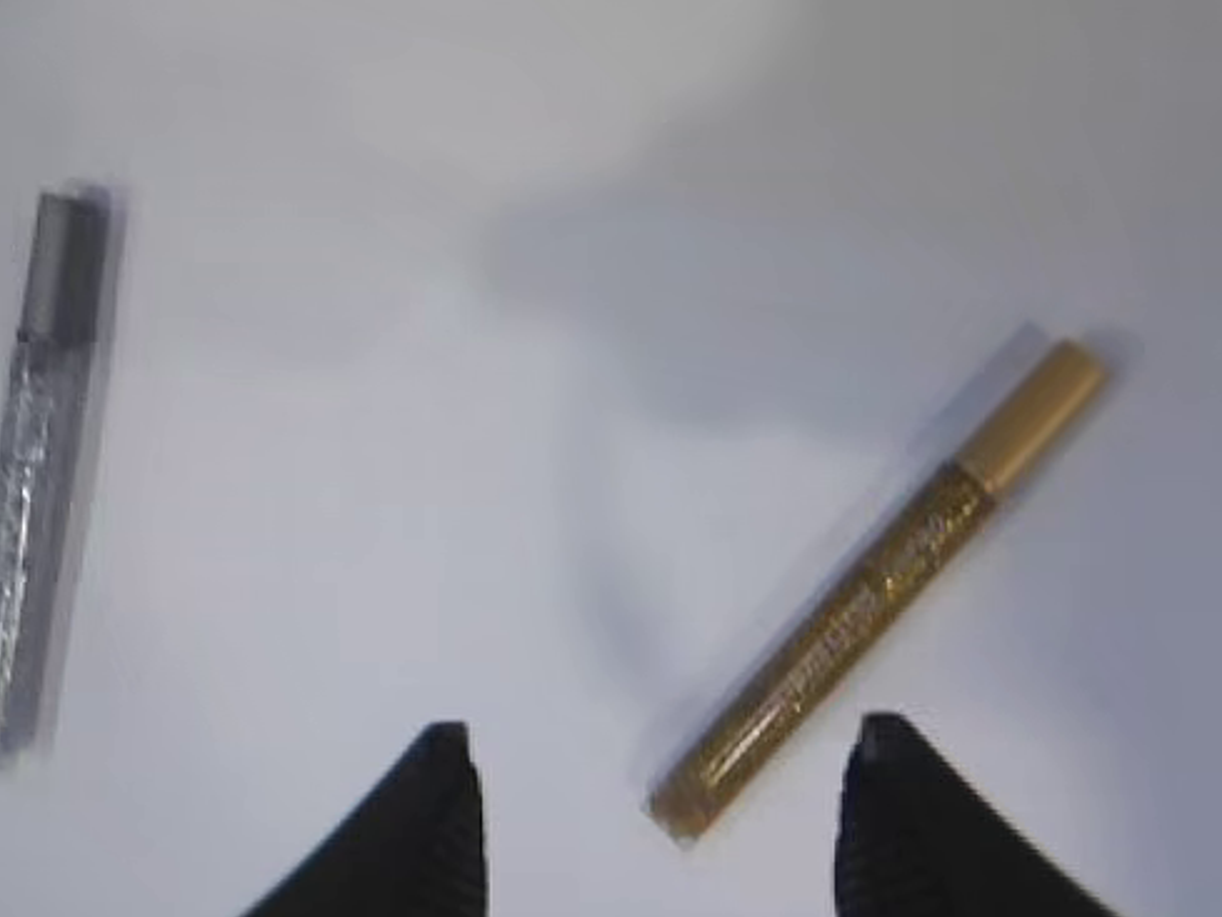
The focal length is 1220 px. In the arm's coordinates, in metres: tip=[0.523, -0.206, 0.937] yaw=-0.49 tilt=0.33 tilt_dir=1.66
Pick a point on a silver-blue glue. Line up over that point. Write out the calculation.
Silver-blue glue: pixel (28, 473)
Spot straight below the gripper: (766, 512)
Offset right in the image ≈ -0.167 m
Offset up in the image ≈ 0.006 m
Image right, in the arm's axes = (cos(yaw), sin(yaw)) = (cos(-0.49), sin(-0.49)) = (0.882, -0.471)
Image up, in the arm's axes = (-sin(yaw), cos(yaw)) = (0.471, 0.882)
Move = offset right × image right + offset up × image up = -0.167 × (0.882, -0.471) + 0.006 × (0.471, 0.882) = (-0.144, 0.084) m
Goal = tip + move = (0.523, -0.206) + (-0.144, 0.084) = (0.379, -0.122) m
Distance to move = √((-0.144)² + 0.084²) = 0.167 m
Already lined up (within 0.02 m)? 0.167 ≥ 0.02, so no
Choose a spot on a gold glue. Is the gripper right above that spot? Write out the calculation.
Gold glue: pixel (883, 590)
Spot straight below the gripper: (766, 512)
Offset right in the image ≈ 0.024 m
Offset up in the image ≈ -0.013 m
Image right, in the arm's axes = (cos(yaw), sin(yaw)) = (cos(-0.49), sin(-0.49)) = (0.882, -0.471)
Image up, in the arm's axes = (-sin(yaw), cos(yaw)) = (0.471, 0.882)
Move = offset right × image right + offset up × image up = 0.024 × (0.882, -0.471) + (-0.013) × (0.471, 0.882) = (0.015, -0.023) m
Goal = tip + move = (0.523, -0.206) + (0.015, -0.023) = (0.538, -0.229) m
Distance to move = √(0.015² + (-0.023)²) = 0.027 m
Lined up (within 0.02 m)? 0.027 ≥ 0.02, so no
